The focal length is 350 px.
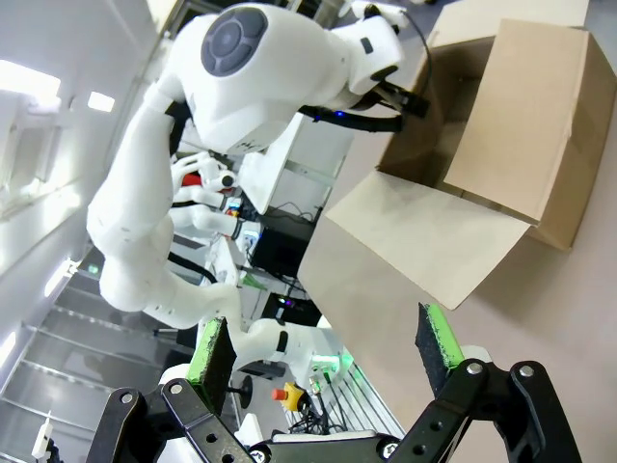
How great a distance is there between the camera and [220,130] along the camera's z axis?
0.326m

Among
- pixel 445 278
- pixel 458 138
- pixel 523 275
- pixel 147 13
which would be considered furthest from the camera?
pixel 147 13

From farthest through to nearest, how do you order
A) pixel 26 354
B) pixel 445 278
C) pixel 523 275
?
pixel 26 354, pixel 523 275, pixel 445 278

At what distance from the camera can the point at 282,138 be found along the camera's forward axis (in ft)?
6.040

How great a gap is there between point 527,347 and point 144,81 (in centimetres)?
544.5

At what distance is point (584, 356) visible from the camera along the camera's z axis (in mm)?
293

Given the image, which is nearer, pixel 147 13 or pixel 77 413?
pixel 77 413

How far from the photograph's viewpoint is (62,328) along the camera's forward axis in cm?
315.3

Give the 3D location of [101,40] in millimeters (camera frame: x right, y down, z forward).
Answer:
(-1987, -1886, 2594)

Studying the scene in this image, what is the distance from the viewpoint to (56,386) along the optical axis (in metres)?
2.626

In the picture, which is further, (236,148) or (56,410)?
(56,410)

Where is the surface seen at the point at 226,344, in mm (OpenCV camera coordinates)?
(-33, 42, 133)

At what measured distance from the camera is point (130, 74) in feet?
12.483

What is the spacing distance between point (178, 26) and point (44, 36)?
3.312 metres

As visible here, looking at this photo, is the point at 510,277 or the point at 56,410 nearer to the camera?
the point at 510,277

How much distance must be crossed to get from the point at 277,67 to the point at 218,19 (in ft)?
0.242

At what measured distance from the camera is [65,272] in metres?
3.649

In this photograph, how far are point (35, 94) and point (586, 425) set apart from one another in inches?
121.67

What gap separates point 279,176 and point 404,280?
1.249m

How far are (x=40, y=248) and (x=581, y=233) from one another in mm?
3960

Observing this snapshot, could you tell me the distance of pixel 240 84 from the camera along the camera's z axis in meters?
0.287

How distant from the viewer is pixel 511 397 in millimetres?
86

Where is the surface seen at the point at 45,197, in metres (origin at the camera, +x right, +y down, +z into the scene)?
(-2.518, -0.390, 2.702)
